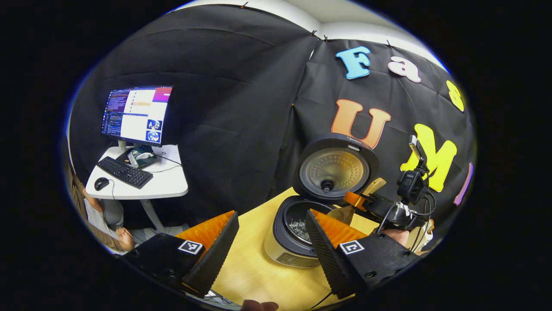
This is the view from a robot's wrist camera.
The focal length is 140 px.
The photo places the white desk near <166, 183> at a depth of 35.8 centimetres.
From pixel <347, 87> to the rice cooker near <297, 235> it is 84.0 centimetres.
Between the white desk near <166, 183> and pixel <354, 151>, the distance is 57.0 centimetres.
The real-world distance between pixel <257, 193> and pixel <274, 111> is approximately 64.2 centimetres.
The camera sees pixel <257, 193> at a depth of 94.0 centimetres.
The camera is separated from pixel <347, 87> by 61.7 centimetres.
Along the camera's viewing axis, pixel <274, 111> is 76.4 centimetres out.
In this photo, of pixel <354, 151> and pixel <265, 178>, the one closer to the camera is pixel <354, 151>.
